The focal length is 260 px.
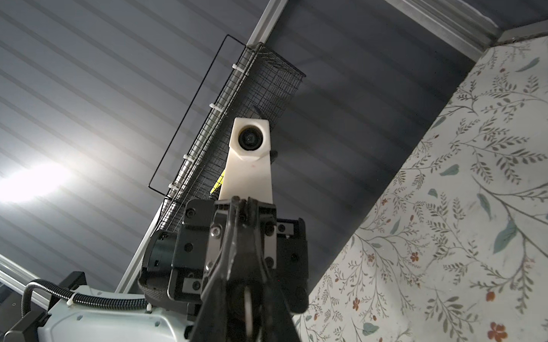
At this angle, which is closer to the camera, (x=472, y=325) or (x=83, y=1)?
(x=472, y=325)

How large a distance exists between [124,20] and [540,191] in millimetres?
702

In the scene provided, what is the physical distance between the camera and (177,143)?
56.9 cm

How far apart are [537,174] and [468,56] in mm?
326

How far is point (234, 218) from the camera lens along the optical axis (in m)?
0.123

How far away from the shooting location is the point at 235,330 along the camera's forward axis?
7.2 centimetres

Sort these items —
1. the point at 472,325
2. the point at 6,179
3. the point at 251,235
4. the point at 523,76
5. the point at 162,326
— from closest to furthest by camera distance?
the point at 251,235, the point at 162,326, the point at 472,325, the point at 523,76, the point at 6,179

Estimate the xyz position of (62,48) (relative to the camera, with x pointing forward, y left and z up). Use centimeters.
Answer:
(50.2, 46.9, 25.5)

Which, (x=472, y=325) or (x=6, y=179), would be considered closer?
(x=472, y=325)

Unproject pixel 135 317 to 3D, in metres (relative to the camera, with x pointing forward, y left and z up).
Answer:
(0.287, 0.157, -0.154)

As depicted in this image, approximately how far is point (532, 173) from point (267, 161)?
0.309m

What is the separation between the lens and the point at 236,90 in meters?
0.523

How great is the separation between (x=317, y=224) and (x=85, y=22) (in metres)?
0.671

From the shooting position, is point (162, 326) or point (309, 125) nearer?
point (162, 326)

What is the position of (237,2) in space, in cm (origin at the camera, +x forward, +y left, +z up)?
(49.3, 7.7, 32.4)

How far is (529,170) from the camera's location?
1.062ft

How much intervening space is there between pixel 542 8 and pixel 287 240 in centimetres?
52.3

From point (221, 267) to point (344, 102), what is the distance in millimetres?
521

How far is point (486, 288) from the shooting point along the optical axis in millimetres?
306

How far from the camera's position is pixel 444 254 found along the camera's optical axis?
1.198ft

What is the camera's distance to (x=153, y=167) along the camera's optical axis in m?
0.582

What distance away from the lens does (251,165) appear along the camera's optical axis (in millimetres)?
216

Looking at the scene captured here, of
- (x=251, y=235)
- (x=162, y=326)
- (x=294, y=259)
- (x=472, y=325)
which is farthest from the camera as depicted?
(x=472, y=325)
